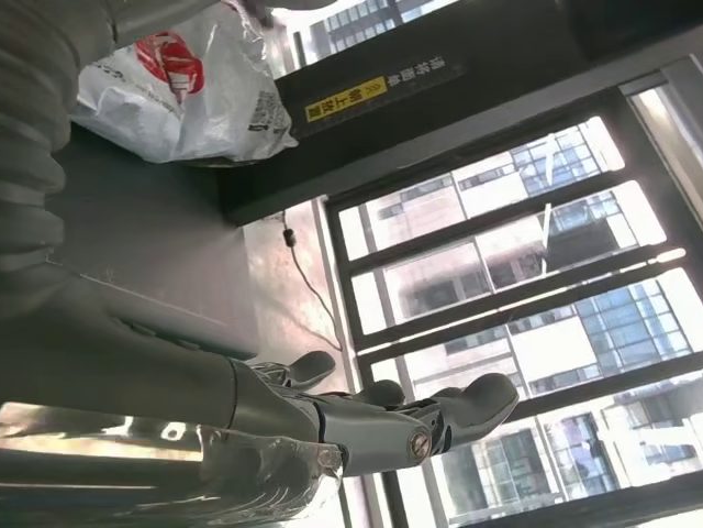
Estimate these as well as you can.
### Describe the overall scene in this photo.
A dark robotic hand reaches across an indoor space beside large framed windows, with buildings visible outside. The view is tilted, and a white plastic item with a red print rests on a dark surface near a black panel with a yellow label.

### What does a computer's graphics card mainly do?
It processes and renders images for display on a screen.

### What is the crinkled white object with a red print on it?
A plastic bag

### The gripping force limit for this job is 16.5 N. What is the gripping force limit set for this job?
16.5 N

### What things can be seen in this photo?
A robotic hand, a white plastic bag with a red print, a dark surface, a black panel with a yellow label, a thin cable, windows and buildings outside are in view.

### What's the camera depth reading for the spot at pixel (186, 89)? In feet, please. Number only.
1.1

